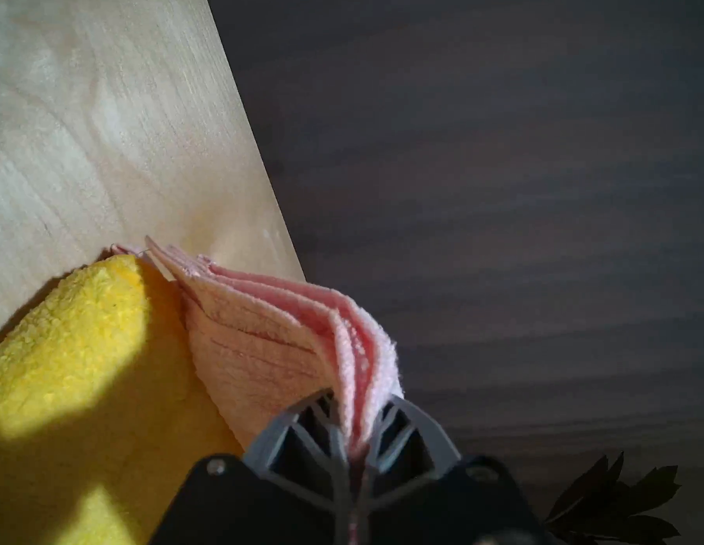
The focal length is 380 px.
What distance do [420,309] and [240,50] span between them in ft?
2.596

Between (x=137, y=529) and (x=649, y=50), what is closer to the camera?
(x=137, y=529)

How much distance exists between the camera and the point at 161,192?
24.7 centimetres

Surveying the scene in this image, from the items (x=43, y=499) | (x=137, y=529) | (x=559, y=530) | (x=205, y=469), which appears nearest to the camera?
(x=205, y=469)

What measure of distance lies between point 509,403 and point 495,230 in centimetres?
60.9

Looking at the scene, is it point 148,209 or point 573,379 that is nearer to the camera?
point 148,209

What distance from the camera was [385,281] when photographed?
104.7 centimetres

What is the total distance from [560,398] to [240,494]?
4.267 feet

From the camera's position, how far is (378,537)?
6.0 cm

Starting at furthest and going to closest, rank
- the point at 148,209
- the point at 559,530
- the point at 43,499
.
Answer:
1. the point at 559,530
2. the point at 148,209
3. the point at 43,499

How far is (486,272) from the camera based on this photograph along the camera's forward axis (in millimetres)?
972

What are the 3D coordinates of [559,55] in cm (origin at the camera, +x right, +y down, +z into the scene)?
(42.0, -44.4, 70.9)

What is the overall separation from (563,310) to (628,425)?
55.7 cm

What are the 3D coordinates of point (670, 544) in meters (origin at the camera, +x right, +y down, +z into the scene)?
(1.107, 0.942, 0.999)

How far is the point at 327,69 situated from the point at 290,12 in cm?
14.2

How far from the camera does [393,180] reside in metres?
0.908

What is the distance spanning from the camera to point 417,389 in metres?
1.218

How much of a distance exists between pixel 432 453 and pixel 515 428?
1348 millimetres

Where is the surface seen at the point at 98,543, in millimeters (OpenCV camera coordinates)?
(-95, 101, 119)

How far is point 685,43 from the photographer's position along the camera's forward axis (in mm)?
628

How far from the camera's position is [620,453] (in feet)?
3.899

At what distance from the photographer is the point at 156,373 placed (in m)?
0.158
